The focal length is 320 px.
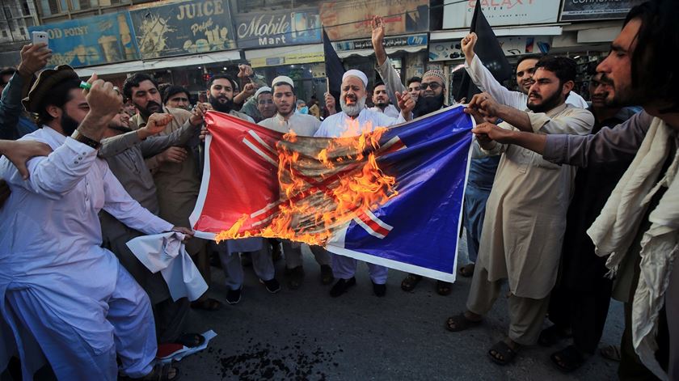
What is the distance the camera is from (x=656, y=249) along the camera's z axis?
147 cm

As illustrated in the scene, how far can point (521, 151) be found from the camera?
2.51 meters

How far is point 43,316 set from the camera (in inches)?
82.4

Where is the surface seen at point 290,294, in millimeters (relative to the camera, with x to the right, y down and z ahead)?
(-592, 1252, 3883)

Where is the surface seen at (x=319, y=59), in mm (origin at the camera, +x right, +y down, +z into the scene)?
(-964, -6377, 15625)

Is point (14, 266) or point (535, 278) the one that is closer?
point (14, 266)

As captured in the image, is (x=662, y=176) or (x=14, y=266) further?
(x=14, y=266)

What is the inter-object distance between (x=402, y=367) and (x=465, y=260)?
2.14 m

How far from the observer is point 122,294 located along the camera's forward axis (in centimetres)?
241

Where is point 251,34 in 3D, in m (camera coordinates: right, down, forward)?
(-4.45, -7.92, 16.28)

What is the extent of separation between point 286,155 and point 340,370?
2.07m

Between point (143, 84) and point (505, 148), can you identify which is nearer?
point (505, 148)

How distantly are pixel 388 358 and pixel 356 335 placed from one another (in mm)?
417

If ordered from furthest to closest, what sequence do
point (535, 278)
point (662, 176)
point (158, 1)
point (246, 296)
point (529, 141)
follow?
point (158, 1) → point (246, 296) → point (535, 278) → point (529, 141) → point (662, 176)

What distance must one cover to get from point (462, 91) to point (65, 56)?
24.6 m

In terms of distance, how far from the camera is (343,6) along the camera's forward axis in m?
15.1

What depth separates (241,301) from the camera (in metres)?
3.78

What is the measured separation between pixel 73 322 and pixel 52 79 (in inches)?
64.2

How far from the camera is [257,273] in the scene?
3.92 metres

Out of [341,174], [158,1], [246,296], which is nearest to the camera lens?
[341,174]

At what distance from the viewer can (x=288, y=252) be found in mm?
4086

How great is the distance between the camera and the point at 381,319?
3.30 metres

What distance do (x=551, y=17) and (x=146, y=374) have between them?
1749cm
